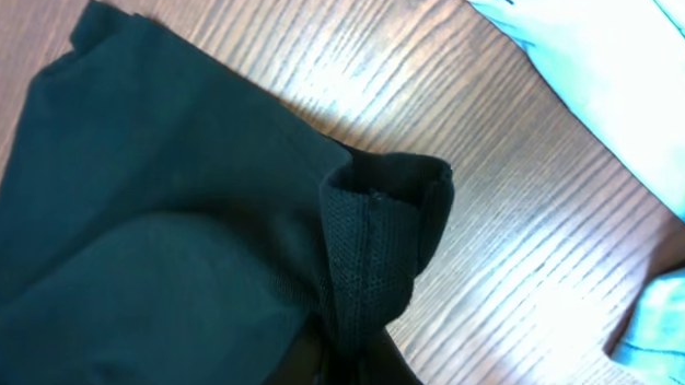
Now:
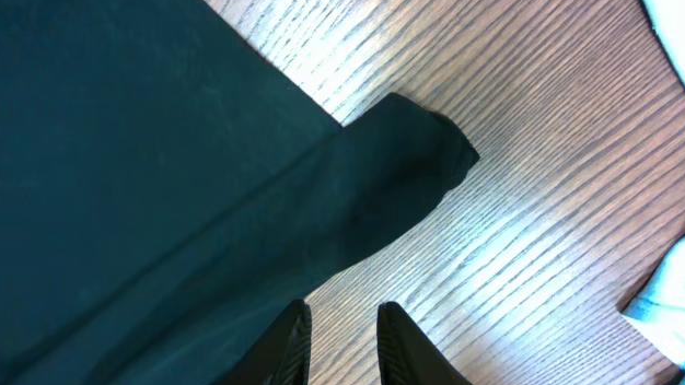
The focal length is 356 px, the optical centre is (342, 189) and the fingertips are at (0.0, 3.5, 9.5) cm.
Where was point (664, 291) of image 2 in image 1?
[644, 334]
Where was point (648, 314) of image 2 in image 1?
[631, 359]
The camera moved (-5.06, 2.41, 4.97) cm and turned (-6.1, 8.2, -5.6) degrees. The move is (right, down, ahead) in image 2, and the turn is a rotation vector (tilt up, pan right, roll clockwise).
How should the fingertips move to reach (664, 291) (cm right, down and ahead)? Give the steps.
In image 1: (644, 334)
Lens distortion: small
Corrected for the turn = (644, 334) rotated by (6.1, -8.2, 5.6) degrees = (545, 302)
Shift in x = 545 - 664 = -119 px
Pixels from centre = 545 - 342 = 203 px
Depth = (focal length * move right - pixels from centre * move ahead) / shift = (356 * (-5.06) - 203 * 4.97) / (-119) = (-1801.36 - 1008.91) / (-119) = -2810.27 / (-119) = 23.6 cm
Right of the camera: about 21.6 cm
Down from the camera: about 6.8 cm
From the fingertips = (right, down, depth) - fingertips = (21.6, 6.8, 23.6) - (0.0, 3.5, 9.5) = (21.6, 3.3, 14.1) cm
If I closed now, would that point be between the fingertips? no
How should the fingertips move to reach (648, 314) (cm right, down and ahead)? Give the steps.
In image 1: (631, 359)
Lens distortion: small
Corrected for the turn = (631, 359) rotated by (6.1, -8.2, 5.6) degrees = (532, 323)
Shift in x = 532 - 648 = -116 px
Pixels from centre = 532 - 342 = 190 px
Depth = (focal length * move right - pixels from centre * move ahead) / shift = (356 * (-5.06) - 190 * 4.97) / (-116) = (-1801.36 - 944.3) / (-116) = -2745.66 / (-116) = 23.7 cm
Right of the camera: about 20.6 cm
Down from the camera: about 8.4 cm
From the fingertips = (right, down, depth) - fingertips = (20.6, 8.4, 23.7) - (0.0, 3.5, 9.5) = (20.6, 4.9, 14.2) cm
If I closed now, would that point be between the fingertips? no
